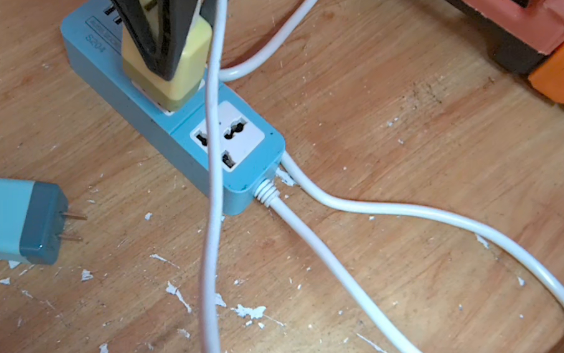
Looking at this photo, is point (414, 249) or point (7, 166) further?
point (414, 249)

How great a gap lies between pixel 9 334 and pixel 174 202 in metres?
0.121

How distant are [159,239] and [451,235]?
0.191m

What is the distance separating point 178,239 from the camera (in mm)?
251

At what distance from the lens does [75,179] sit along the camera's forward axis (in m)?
0.252

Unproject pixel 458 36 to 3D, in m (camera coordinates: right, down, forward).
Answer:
(0.132, -0.098, 0.377)

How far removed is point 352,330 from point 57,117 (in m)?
0.229

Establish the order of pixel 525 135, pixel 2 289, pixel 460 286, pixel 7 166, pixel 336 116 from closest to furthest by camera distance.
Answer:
pixel 2 289 → pixel 7 166 → pixel 460 286 → pixel 336 116 → pixel 525 135

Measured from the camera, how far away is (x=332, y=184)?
29.3cm

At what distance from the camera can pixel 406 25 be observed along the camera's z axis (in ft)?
1.213

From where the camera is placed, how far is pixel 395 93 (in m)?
0.339

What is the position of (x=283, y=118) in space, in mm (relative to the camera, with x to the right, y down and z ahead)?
(-2, -36, 307)

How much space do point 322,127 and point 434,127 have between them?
0.270 ft

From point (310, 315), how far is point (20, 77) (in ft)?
0.798

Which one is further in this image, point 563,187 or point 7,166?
point 563,187

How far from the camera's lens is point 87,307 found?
22.1 cm

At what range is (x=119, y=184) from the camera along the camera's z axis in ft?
0.844

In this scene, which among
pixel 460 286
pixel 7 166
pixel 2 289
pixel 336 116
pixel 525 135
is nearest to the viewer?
pixel 2 289

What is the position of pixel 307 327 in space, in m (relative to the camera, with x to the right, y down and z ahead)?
(0.014, 0.085, 0.248)

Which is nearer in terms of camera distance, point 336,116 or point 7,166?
point 7,166

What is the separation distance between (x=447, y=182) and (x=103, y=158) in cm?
23.3

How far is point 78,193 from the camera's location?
248 millimetres

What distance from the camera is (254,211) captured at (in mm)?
272
